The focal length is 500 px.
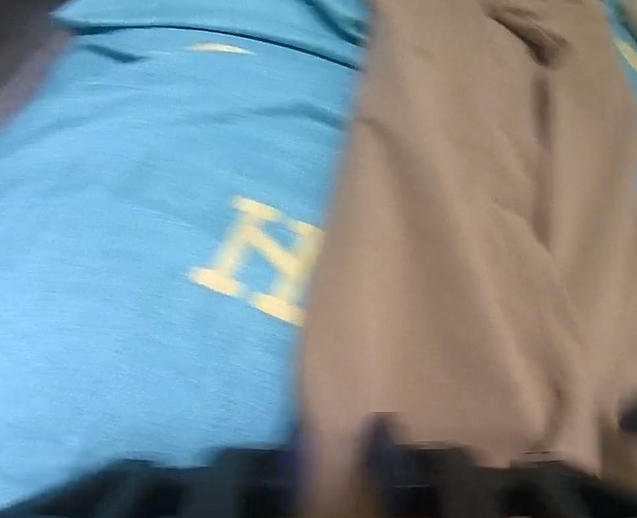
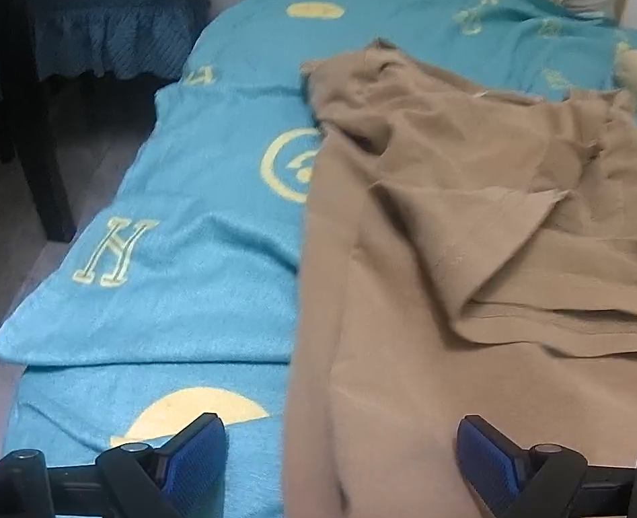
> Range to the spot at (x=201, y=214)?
25.9 cm
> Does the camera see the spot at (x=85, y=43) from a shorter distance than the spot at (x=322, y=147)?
no
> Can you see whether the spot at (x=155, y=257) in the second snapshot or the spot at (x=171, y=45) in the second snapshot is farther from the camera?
the spot at (x=171, y=45) in the second snapshot
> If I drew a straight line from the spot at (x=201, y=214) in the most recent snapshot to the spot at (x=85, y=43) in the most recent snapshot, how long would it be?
77.7 cm
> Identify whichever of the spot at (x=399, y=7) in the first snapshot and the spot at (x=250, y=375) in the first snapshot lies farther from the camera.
the spot at (x=399, y=7) in the first snapshot
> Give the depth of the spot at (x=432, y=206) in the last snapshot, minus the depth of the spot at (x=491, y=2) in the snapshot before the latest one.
-14.6 cm
